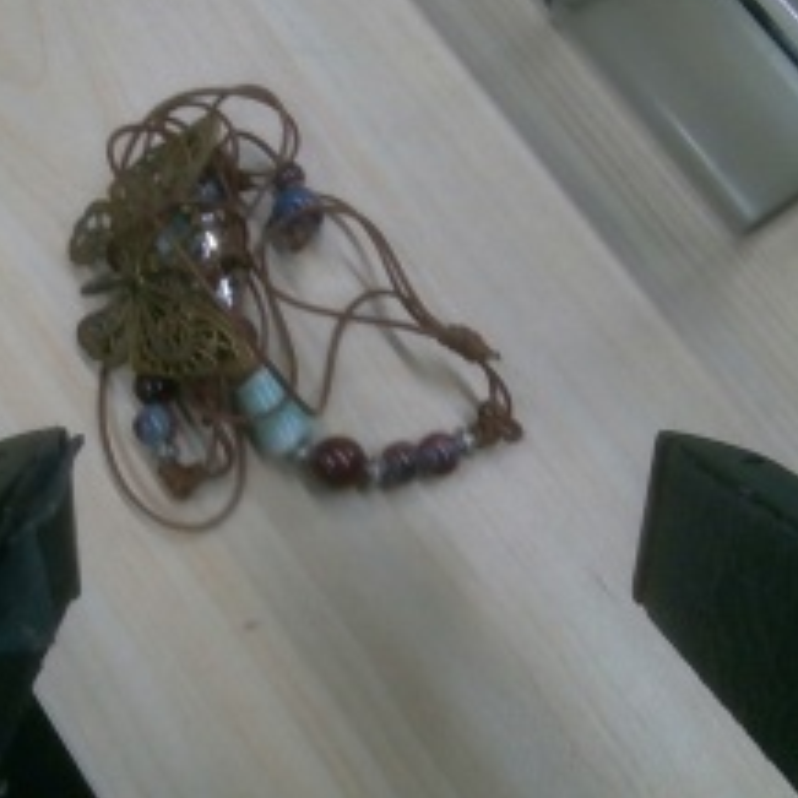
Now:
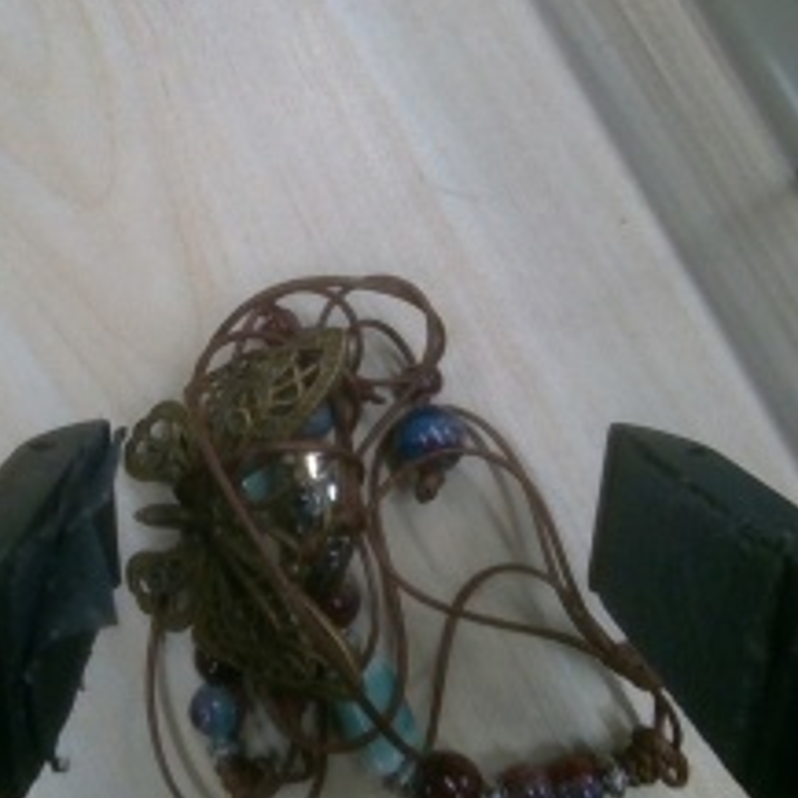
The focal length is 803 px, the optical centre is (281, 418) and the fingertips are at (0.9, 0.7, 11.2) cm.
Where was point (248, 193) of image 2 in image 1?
[146, 62]
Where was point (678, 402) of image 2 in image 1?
[486, 178]
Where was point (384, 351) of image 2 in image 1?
[257, 155]
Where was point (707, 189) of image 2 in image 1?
[491, 30]
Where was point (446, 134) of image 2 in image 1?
[293, 11]
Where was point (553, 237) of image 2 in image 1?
[379, 74]
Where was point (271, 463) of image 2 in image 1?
[173, 215]
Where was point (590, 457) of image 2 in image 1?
[423, 221]
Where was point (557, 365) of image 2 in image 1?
[392, 162]
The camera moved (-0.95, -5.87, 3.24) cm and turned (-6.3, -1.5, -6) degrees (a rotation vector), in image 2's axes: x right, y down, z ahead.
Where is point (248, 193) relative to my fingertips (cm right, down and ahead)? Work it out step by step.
In image 1: (146, 62)
Lens distortion: small
Corrected for the turn = (146, 62) rotated by (6.3, 1.5, 6) degrees = (205, -60)
Disparity in y = -60 − 193 = -253 px
Pixels from centre = -60 − 418 = -478 px
Depth = (focal length × move down − pixels from centre × move ahead) ÷ disparity = (803 × (-5.87) − (-478) × 3.24) ÷ (-253) = (-4713.61 − (-1548.72)) ÷ (-253) = -3164.89 ÷ (-253) = 12.5 cm
Right of the camera = (x − centre x) × depth ÷ focal length = (248 − 281) × 12.5 ÷ 803 = -0.5 cm
Down from the camera = (y − centre y) × depth ÷ focal length = (193 − 418) × 12.5 ÷ 803 = -3.5 cm
From the fingertips = (right, down, depth) − fingertips = (-0.5, -3.5, 12.5) − (0.9, 0.7, 11.2) = (-1.4, -4.2, 1.3) cm
Between the fingers? no
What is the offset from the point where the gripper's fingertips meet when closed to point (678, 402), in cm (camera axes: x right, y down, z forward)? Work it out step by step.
In image 1: (486, 178)
Lens distortion: small
Corrected for the turn = (486, 178) rotated by (6.3, 1.5, 6) degrees = (547, 101)
Disparity in y = 101 − 402 = -301 px
Pixels from centre = 101 − 418 = -317 px
Depth = (focal length × move down − pixels from centre × move ahead) ÷ disparity = (803 × (-5.87) − (-317) × 3.24) ÷ (-301) = (-4713.61 − (-1027.08)) ÷ (-301) = -3686.53 ÷ (-301) = 12.2 cm
Right of the camera = (x − centre x) × depth ÷ focal length = (678 − 281) × 12.2 ÷ 803 = 6.0 cm
Down from the camera = (y − centre y) × depth ÷ focal length = (402 − 418) × 12.2 ÷ 803 = -0.2 cm
From the fingertips = (right, down, depth) − fingertips = (6.0, -0.2, 12.2) − (0.9, 0.7, 11.2) = (5.1, -0.9, 1.0) cm
Between the fingers? no
